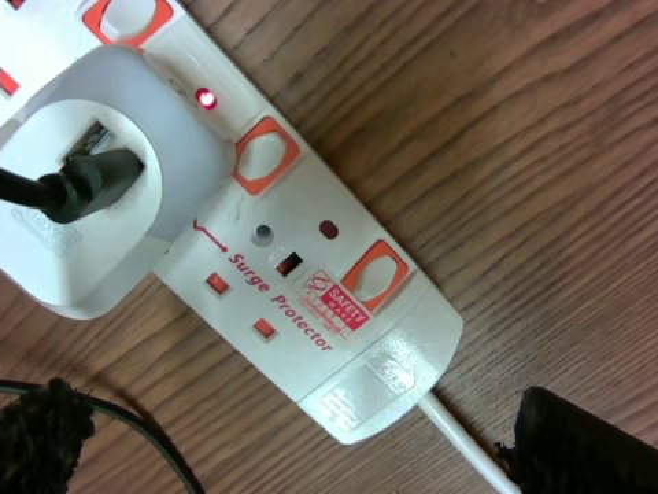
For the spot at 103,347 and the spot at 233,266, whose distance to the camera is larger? the spot at 103,347
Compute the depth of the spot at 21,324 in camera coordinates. roughly 172 mm
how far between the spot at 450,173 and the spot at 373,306 roughly 57 mm
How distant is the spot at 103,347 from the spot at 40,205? roughly 123 mm
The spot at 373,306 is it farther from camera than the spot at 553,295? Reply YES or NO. NO
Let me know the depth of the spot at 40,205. roughly 73 mm
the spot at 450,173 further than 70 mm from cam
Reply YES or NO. YES
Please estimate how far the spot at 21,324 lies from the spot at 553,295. roughly 214 mm
